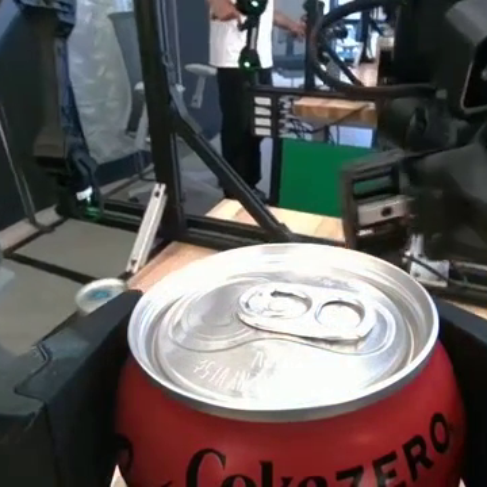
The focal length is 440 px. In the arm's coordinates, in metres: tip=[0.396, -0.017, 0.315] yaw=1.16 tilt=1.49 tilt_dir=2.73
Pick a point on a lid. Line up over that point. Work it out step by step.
Lid: pixel (282, 332)
Where the gripper would land: (287, 314)
Gap right in the image ~ -0.004 m
Gap up in the image ~ -0.028 m
Image right, in the arm's axes = (cos(yaw), sin(yaw)) = (cos(1.16), sin(1.16)) = (0.399, 0.917)
Image up, in the arm's axes = (-sin(yaw), cos(yaw)) = (-0.917, 0.399)
Move = gap right * image right + gap up * image up = -0.004 * (0.399, 0.917) + (-0.028) * (-0.917, 0.399) = (0.024, -0.015) m
Goal = tip + move = (0.396, -0.017) + (0.024, -0.015) = (0.420, -0.032) m
Length of the move = sqrt(0.024**2 + (-0.015)**2) = 0.028 m
Lined up already (within 0.02 m)? 0.028 >= 0.02, so no
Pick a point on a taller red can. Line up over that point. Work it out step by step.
Taller red can: pixel (288, 391)
Where the gripper would land: (287, 314)
Gap right in the image ~ -0.004 m
Gap up in the image ~ -0.041 m
Image right, in the arm's axes = (cos(yaw), sin(yaw)) = (cos(1.16), sin(1.16)) = (0.399, 0.917)
Image up, in the arm's axes = (-sin(yaw), cos(yaw)) = (-0.917, 0.399)
Move = gap right * image right + gap up * image up = -0.004 * (0.399, 0.917) + (-0.041) * (-0.917, 0.399) = (0.036, -0.020) m
Goal = tip + move = (0.396, -0.017) + (0.036, -0.020) = (0.432, -0.037) m
Length of the move = sqrt(0.036**2 + (-0.020)**2) = 0.041 m
Lined up already (within 0.02 m)? 0.041 >= 0.02, so no
